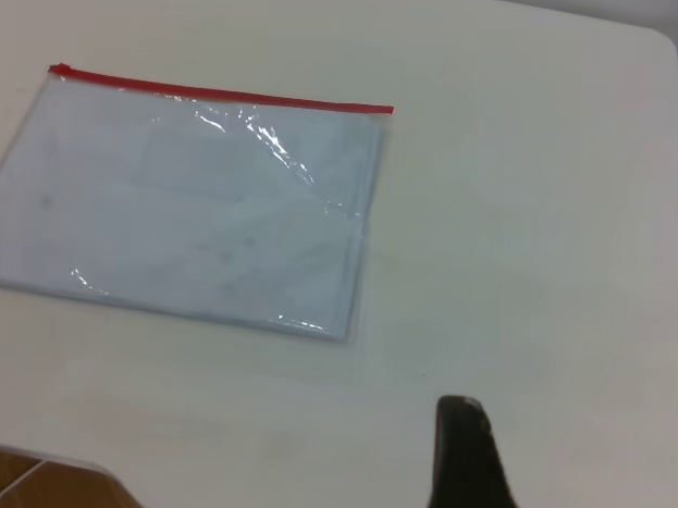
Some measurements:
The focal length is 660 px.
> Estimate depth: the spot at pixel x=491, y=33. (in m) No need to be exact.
0.69 meters
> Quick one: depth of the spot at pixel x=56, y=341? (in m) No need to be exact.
0.49 meters
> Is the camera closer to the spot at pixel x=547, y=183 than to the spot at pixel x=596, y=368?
No
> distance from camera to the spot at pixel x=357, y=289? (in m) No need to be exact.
0.52 meters
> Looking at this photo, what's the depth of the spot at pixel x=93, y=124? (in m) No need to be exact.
0.59 meters
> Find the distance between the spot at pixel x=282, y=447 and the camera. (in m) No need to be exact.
0.46 meters
